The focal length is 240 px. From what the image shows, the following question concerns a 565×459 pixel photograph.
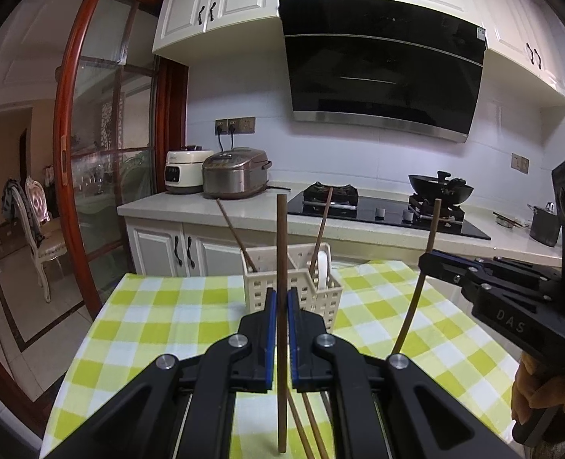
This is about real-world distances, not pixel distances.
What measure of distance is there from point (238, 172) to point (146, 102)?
875 mm

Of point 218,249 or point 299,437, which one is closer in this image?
point 299,437

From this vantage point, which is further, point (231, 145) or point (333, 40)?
point (231, 145)

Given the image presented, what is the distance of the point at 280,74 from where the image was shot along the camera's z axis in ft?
3.604

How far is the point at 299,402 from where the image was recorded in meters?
0.252

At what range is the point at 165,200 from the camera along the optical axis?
3.338ft

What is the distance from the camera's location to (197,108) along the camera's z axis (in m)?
1.279

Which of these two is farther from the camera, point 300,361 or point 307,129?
point 307,129

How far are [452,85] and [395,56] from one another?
29.8 cm

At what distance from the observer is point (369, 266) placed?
2.083 feet

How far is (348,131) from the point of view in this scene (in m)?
1.111

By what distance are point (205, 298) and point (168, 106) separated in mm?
1344

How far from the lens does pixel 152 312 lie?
1.339 ft

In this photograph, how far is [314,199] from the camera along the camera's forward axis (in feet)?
2.960

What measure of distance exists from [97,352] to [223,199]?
80.1cm

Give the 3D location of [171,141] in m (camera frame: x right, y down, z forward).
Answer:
(-0.717, -0.577, 1.330)

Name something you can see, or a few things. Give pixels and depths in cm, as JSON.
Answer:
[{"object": "checked tablecloth", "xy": [161, 318], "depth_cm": 39.6}, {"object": "wok", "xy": [440, 187], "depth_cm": 72.1}, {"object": "white slotted utensil basket", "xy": [257, 288], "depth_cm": 30.5}]

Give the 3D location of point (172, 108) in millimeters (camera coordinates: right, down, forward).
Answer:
(-706, -789, 1261)
